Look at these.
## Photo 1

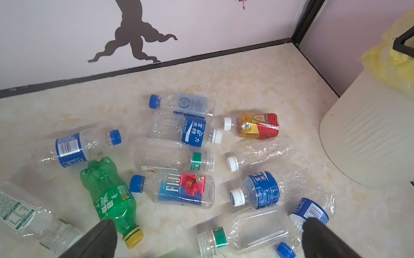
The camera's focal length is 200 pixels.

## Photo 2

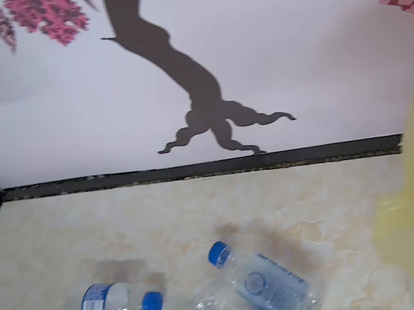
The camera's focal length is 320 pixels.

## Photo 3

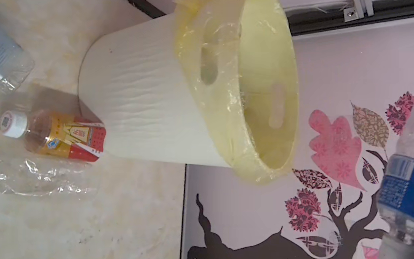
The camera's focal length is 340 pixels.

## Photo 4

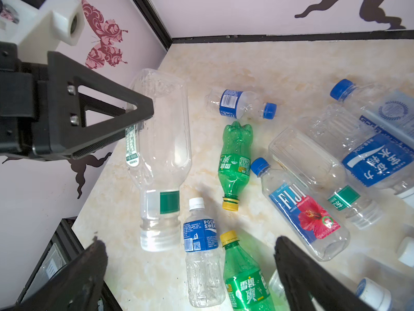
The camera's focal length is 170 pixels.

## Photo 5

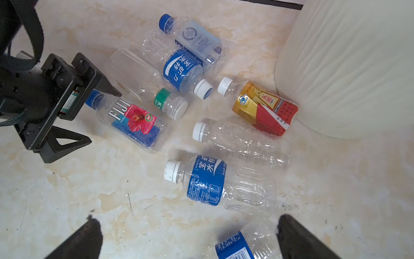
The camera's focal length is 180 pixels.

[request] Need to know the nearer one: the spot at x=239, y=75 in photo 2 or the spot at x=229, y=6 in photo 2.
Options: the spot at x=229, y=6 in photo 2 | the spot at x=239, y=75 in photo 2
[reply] the spot at x=229, y=6 in photo 2
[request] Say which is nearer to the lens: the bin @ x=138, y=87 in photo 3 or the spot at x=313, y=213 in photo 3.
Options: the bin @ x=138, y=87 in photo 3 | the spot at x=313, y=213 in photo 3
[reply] the bin @ x=138, y=87 in photo 3
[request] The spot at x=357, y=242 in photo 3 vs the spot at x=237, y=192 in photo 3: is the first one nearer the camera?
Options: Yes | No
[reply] Yes
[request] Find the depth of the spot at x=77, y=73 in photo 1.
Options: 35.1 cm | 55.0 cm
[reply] 55.0 cm
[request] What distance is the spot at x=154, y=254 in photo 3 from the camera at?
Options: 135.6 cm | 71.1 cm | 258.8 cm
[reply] 71.1 cm
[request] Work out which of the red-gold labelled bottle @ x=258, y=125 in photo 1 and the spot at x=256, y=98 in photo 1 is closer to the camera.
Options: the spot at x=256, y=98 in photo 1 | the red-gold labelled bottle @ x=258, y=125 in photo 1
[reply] the red-gold labelled bottle @ x=258, y=125 in photo 1
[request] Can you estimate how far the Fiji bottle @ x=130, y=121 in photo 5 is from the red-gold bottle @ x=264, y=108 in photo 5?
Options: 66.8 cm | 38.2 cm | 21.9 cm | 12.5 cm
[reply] 21.9 cm
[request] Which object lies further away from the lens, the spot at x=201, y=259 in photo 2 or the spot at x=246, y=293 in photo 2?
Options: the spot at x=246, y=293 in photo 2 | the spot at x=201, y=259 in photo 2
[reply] the spot at x=201, y=259 in photo 2
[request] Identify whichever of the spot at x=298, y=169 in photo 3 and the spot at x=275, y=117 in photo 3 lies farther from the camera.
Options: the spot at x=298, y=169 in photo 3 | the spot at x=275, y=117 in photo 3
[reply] the spot at x=298, y=169 in photo 3
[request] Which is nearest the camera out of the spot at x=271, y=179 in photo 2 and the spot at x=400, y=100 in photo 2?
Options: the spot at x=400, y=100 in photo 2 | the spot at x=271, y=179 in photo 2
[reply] the spot at x=400, y=100 in photo 2
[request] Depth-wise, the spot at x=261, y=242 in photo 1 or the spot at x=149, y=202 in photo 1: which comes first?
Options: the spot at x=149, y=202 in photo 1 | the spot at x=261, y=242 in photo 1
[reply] the spot at x=261, y=242 in photo 1
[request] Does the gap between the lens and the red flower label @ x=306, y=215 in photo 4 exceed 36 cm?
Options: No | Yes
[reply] No
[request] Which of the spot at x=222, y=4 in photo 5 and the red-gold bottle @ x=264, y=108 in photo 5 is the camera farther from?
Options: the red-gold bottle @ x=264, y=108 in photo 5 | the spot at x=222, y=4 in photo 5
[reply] the spot at x=222, y=4 in photo 5
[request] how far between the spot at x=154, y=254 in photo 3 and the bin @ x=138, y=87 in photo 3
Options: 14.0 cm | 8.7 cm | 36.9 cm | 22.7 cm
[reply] 36.9 cm
